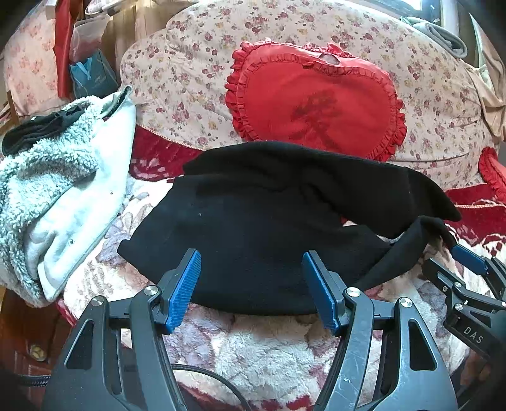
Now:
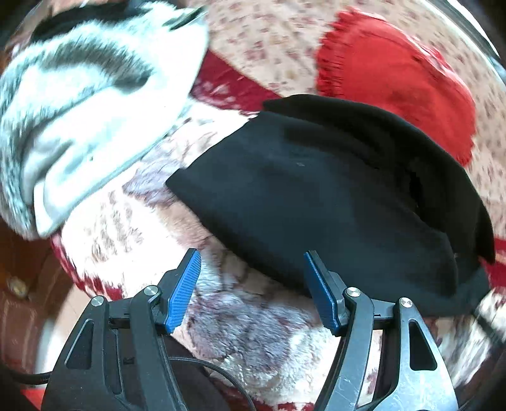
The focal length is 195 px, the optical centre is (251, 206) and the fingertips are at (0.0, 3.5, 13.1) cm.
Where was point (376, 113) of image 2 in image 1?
[263, 146]
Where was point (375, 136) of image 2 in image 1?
[266, 165]
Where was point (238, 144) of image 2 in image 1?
[159, 211]
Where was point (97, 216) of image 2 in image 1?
[84, 280]
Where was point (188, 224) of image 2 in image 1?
[135, 275]
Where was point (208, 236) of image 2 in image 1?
[148, 282]
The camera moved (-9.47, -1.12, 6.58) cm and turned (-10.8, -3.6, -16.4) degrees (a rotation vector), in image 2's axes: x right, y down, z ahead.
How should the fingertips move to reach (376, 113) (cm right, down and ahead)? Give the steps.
Match in image 1: (263, 146)
Lens distortion: too large to triangulate
Depth by eye ≈ 17.8 cm
Right of the camera ≈ 15.0 cm
Down from the camera ≈ -11.1 cm
Offset = (right, down, depth) − fingertips = (15.0, -11.1, 17.8) − (0.0, 3.5, 13.1) = (15.0, -14.6, 4.7) cm
Between the fingers? no
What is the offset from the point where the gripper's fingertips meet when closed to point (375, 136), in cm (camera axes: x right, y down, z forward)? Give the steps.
Match in image 1: (266, 165)
Lens distortion: too large to triangulate
Depth by eye ≈ 19.5 cm
Right of the camera ≈ 15.5 cm
Down from the camera ≈ -8.8 cm
Offset = (right, down, depth) − fingertips = (15.5, -8.8, 19.5) − (0.0, 3.5, 13.1) = (15.5, -12.3, 6.4) cm
Between the fingers? no
